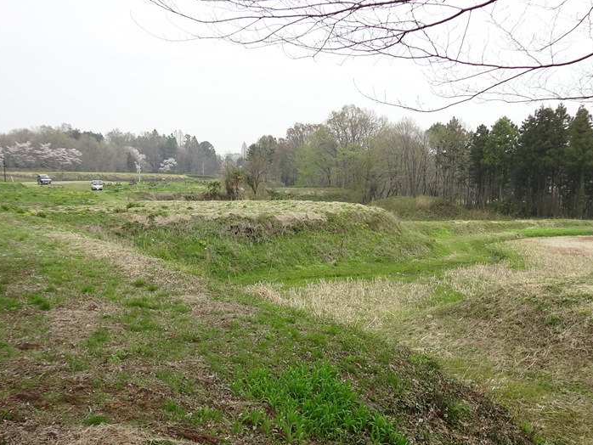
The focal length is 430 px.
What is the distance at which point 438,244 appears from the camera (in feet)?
87.7

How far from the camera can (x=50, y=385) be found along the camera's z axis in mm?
4766

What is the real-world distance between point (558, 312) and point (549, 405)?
344 centimetres

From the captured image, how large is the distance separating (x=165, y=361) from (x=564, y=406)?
6252mm

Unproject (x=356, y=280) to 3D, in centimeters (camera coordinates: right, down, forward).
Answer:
(236, 229, 1650)

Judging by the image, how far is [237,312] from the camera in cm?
863

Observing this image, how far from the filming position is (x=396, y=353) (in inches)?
299

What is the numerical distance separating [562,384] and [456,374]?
1.81m

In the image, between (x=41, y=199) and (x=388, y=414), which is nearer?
(x=388, y=414)

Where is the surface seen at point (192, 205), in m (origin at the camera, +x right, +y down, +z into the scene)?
(-5.96, -0.93, 25.42)

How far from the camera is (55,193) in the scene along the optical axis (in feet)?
95.7

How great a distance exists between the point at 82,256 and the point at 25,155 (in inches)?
3087

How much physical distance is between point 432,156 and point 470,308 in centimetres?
4982

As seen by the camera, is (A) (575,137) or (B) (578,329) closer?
(B) (578,329)

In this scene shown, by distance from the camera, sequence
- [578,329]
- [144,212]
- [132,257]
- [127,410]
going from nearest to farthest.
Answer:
[127,410], [578,329], [132,257], [144,212]

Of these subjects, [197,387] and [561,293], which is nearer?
[197,387]

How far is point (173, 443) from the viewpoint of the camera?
12.7 ft

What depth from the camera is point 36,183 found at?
46860 mm

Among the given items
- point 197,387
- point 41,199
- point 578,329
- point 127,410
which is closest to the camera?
point 127,410

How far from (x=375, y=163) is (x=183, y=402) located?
53.5 metres

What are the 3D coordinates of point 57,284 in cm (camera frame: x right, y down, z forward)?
(-486, 129, 900)

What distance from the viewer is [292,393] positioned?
538cm

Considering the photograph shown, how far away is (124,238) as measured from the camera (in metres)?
17.9
